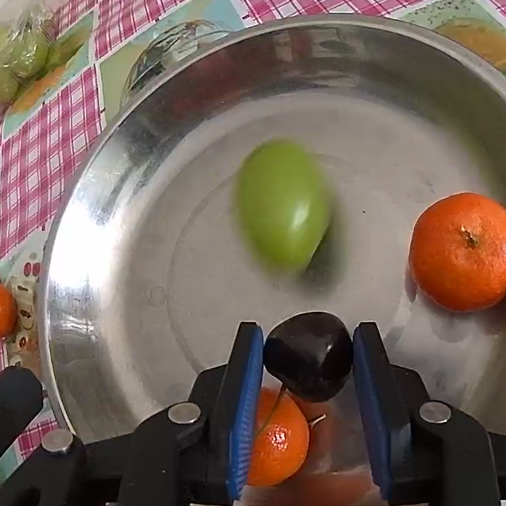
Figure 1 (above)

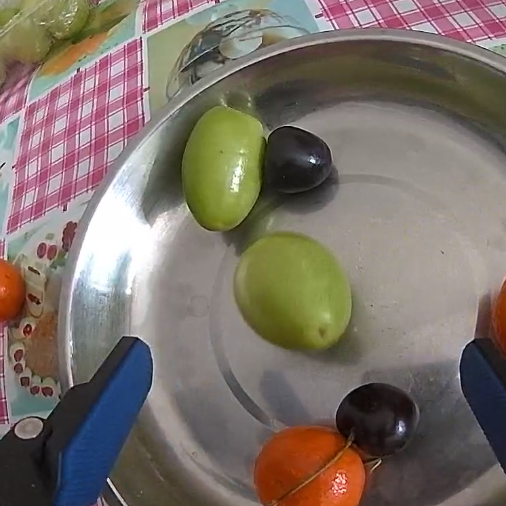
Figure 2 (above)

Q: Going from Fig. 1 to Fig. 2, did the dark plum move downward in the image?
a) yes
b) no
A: b
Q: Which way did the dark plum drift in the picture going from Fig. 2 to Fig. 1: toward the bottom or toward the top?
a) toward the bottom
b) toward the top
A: a
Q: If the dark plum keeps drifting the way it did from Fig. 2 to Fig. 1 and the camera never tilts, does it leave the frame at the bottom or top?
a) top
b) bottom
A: b
